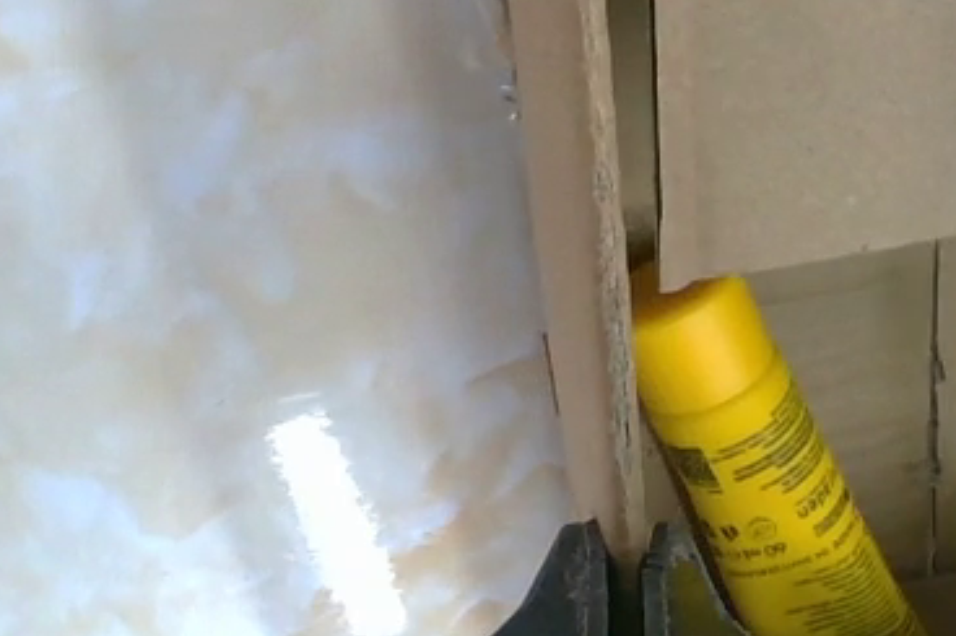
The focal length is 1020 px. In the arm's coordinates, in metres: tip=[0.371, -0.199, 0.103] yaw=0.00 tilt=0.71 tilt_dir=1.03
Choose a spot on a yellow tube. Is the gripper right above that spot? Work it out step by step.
Yellow tube: at (814, 593)
Where the gripper would land: (483, 417)
Offset right in the image: about 0.061 m
Offset up in the image: about -0.037 m
Image right, in the arm's axes = (cos(yaw), sin(yaw)) = (cos(0.00), sin(0.00)) = (1.000, 0.000)
Image up, in the arm's axes = (-sin(yaw), cos(yaw)) = (0.000, 1.000)
Move = offset right * image right + offset up * image up = 0.061 * (1.000, 0.000) + (-0.037) * (0.000, 1.000) = (0.061, -0.037) m
Target = tip + move = (0.371, -0.199) + (0.061, -0.037) = (0.432, -0.236) m
Length of the move = sqrt(0.061^2 + (-0.037)^2) = 0.071 m
Lined up (within 0.02 m)? 0.071 >= 0.02, so no
